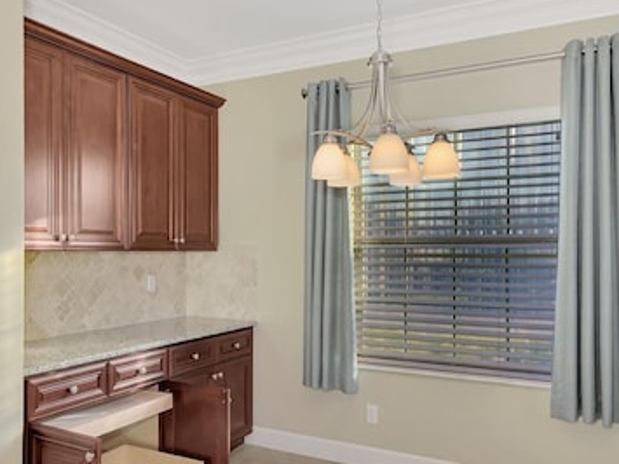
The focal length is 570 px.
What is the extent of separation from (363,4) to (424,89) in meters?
0.66

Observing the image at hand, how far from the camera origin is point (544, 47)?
334 centimetres

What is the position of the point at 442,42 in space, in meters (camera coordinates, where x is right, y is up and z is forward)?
(0.81, 1.16, 3.59)

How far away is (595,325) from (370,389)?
4.57 ft

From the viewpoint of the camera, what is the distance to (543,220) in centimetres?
334

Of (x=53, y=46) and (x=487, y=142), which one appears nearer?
(x=53, y=46)

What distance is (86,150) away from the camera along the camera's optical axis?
9.90 feet

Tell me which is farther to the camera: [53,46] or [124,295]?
[124,295]

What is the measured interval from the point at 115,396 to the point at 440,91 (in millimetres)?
2616

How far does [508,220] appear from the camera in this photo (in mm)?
3418

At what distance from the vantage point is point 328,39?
381cm

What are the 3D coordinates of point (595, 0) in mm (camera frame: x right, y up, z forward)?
(1541, 1249, 3217)

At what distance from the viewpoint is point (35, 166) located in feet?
8.87

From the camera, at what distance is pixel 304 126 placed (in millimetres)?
3978

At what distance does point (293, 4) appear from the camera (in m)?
3.33

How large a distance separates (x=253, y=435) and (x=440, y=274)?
1.78 m

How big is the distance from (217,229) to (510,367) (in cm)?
221

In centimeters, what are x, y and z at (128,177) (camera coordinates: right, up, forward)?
(-109, 33, 332)

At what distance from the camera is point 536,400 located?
3308mm

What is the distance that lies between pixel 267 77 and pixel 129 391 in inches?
93.1
